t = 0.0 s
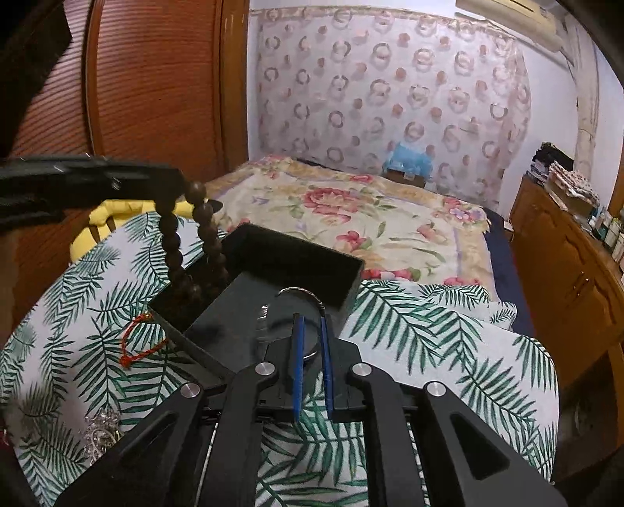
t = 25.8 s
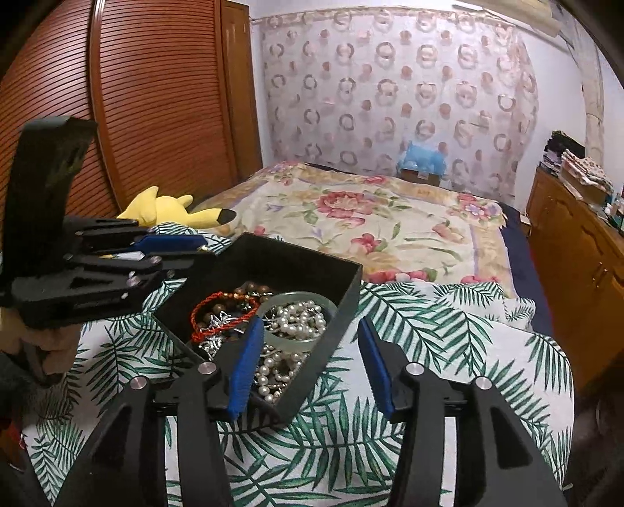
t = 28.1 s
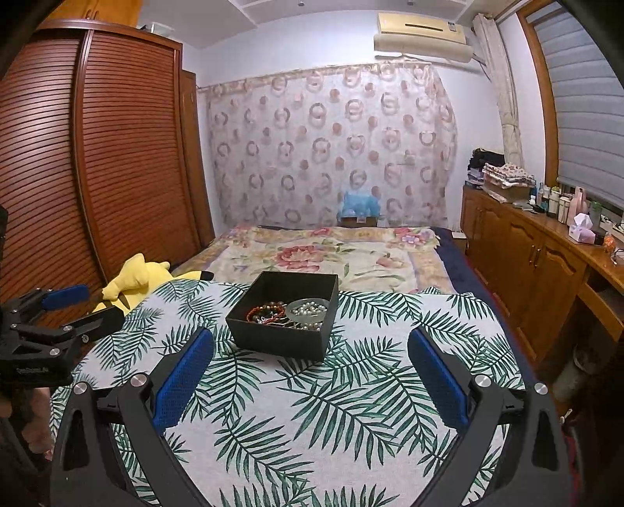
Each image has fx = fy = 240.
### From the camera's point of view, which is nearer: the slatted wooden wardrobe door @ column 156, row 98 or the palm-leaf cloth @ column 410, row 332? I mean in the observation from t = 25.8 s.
palm-leaf cloth

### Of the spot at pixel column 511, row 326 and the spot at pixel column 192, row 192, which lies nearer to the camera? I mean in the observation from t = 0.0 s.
spot at pixel column 192, row 192

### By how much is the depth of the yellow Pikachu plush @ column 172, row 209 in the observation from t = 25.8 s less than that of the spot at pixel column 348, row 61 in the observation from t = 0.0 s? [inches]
28.0

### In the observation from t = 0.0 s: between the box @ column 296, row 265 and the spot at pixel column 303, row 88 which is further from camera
spot at pixel column 303, row 88

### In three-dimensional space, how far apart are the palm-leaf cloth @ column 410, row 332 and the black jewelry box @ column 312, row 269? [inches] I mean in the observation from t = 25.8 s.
4.2

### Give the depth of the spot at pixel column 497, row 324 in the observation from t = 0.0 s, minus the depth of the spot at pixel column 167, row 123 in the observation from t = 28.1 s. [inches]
-22.2

